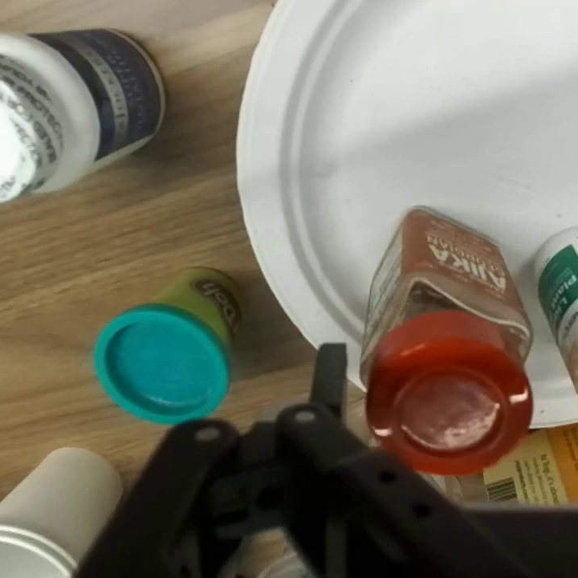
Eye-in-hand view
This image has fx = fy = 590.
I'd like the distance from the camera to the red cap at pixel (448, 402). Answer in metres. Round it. The red cap at pixel (448, 402) sits about 0.15 m away.
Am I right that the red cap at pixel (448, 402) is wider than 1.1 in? yes
